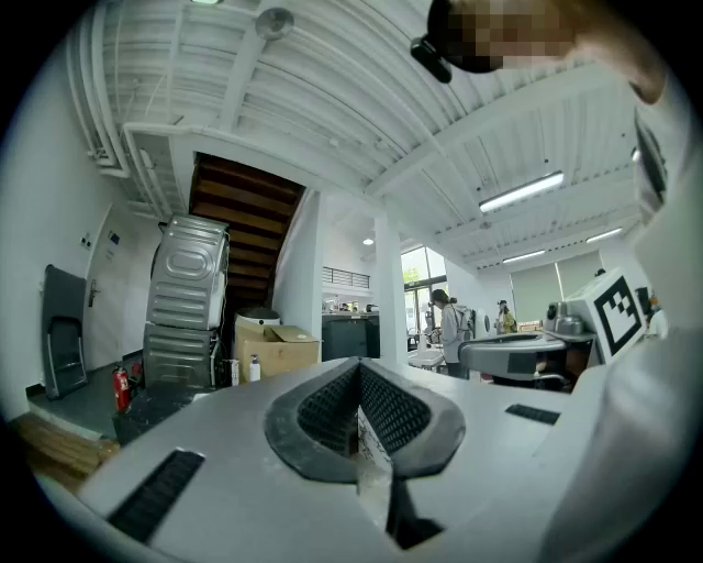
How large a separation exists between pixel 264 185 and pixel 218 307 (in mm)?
1358

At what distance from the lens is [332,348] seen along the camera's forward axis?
1570 millimetres

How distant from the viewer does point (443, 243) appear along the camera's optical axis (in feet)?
10.53

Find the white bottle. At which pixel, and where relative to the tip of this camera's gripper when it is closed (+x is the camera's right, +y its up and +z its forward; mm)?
[254, 370], offset (-585, -475, 701)

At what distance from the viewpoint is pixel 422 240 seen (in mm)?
2770

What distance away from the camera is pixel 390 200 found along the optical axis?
218.0 centimetres

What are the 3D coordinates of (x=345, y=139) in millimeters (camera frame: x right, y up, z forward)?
(-80, 1362, 1331)

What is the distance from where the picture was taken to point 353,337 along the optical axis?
1.74 m

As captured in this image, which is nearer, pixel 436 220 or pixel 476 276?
pixel 436 220

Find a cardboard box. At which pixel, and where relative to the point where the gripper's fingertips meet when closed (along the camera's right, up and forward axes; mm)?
(277, 350), offset (-493, -399, 844)

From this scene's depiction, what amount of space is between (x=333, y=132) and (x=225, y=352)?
2.41m

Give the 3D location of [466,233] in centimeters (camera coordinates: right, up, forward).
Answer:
(204.5, 82.8, 262.9)

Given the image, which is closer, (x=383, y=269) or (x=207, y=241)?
(x=207, y=241)

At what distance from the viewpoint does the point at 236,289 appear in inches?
99.86

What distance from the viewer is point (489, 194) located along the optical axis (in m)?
1.79

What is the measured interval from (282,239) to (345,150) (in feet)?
4.47

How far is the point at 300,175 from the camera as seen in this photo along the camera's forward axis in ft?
4.86

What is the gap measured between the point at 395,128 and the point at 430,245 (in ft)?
7.39

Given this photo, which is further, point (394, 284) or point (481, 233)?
point (481, 233)
